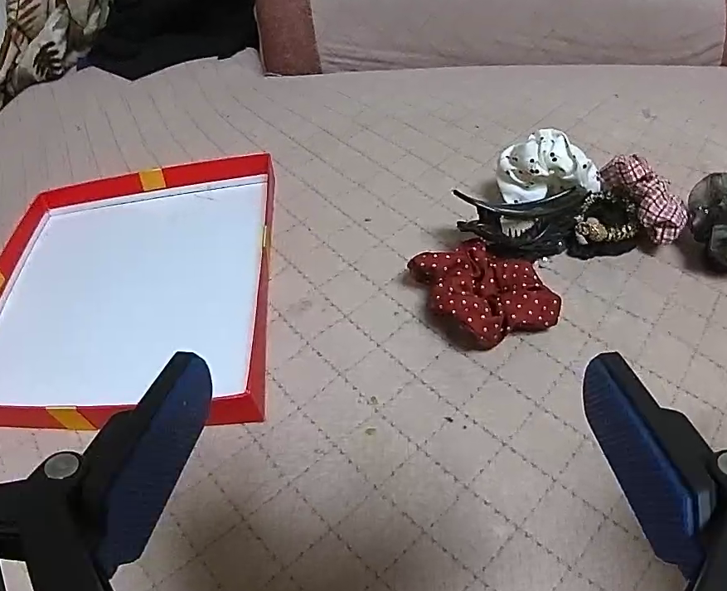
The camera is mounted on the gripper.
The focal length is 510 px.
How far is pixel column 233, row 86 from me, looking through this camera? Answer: 65.4 cm
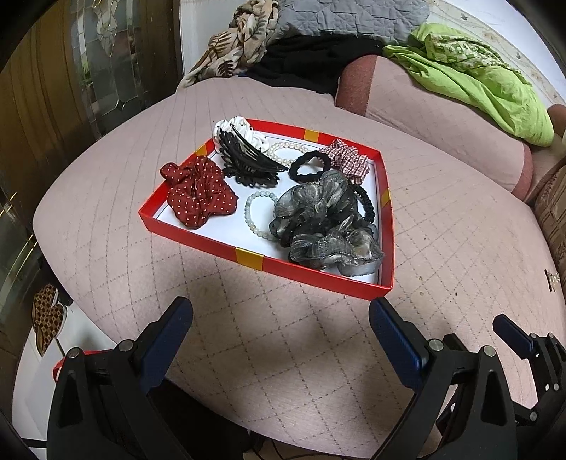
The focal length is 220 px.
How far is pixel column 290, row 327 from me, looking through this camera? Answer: 17.2 cm
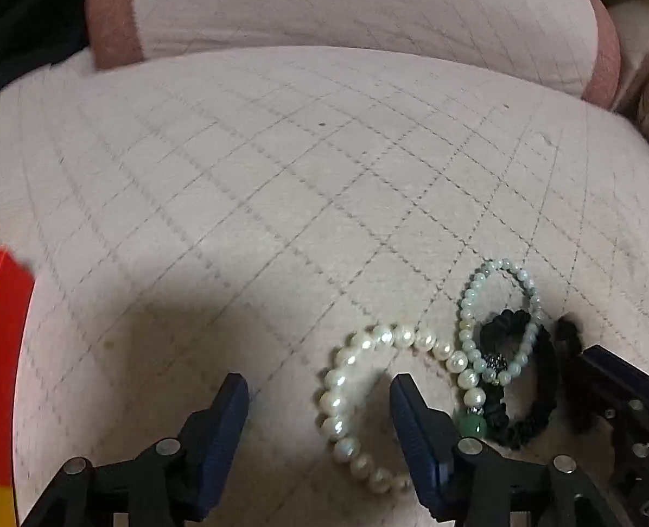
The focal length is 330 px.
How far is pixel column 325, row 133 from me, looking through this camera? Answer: 19.6 cm
